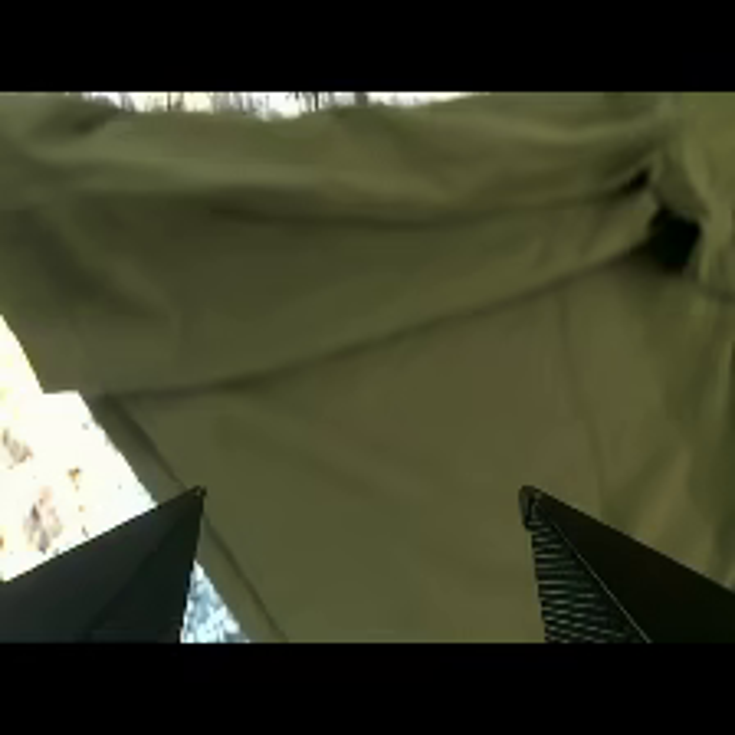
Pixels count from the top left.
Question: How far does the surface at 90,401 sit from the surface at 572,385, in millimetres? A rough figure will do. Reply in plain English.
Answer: Measured in 3D, the distance from the surface at 572,385 to the surface at 90,401 is 255 mm.

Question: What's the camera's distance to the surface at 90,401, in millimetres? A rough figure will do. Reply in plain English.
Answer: The surface at 90,401 sits 325 mm from the camera.

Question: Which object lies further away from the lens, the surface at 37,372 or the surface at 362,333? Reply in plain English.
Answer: Between the surface at 37,372 and the surface at 362,333, the object deeper in the scene is the surface at 362,333.

